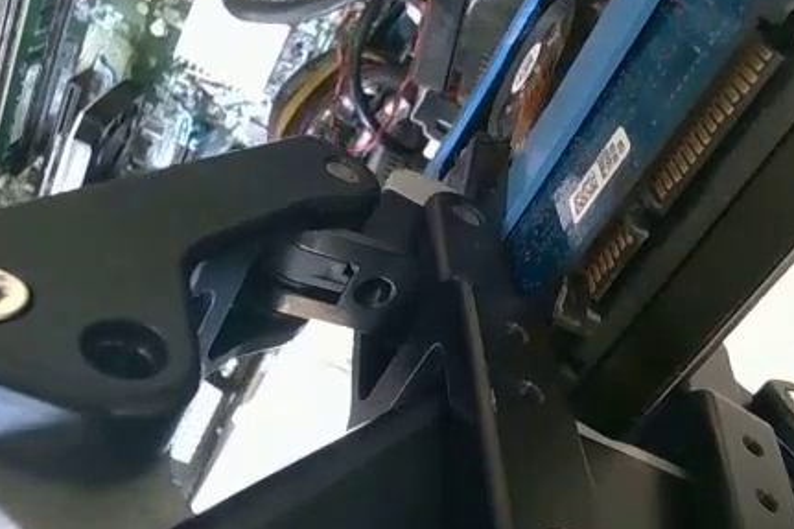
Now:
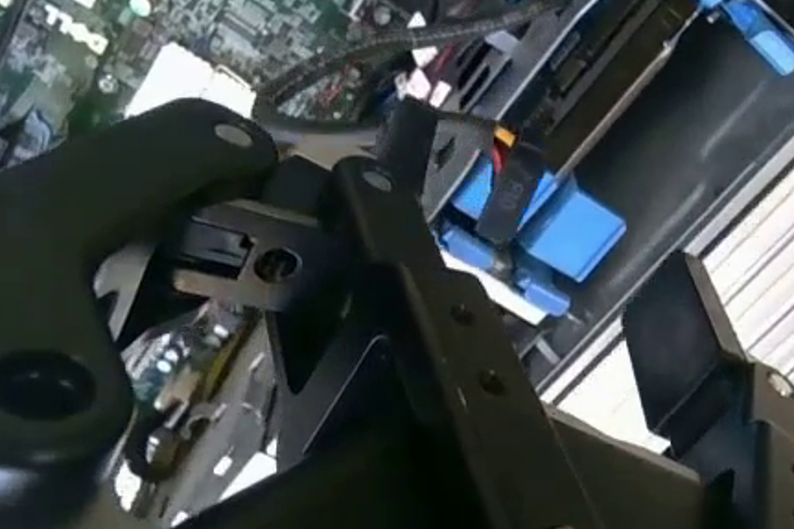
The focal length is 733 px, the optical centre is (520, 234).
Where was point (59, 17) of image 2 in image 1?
out of view
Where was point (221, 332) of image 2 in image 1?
hidden
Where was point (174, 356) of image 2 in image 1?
hidden
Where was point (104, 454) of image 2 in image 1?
on the gripper
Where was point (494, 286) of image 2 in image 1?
hidden
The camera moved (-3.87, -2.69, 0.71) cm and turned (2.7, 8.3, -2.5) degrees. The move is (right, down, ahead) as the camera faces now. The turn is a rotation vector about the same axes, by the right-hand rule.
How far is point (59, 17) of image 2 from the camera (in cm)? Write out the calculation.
Match in image 1: out of view, so can't triangulate
Depth by eye: about 31.2 cm
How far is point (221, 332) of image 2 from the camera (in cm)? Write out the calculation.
Match in image 1: hidden, so can't triangulate
Depth by eye: about 39.4 cm
